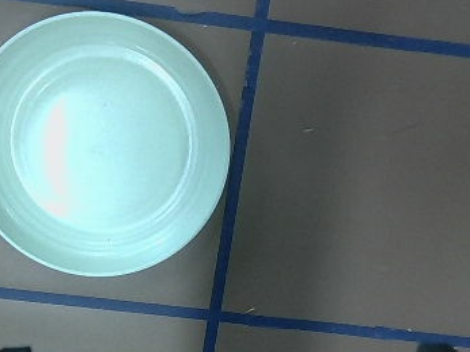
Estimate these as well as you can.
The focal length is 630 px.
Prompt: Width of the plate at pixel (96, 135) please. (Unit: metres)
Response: I'd say 0.197 m.

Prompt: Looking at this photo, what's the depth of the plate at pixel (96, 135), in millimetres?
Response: 478 mm.

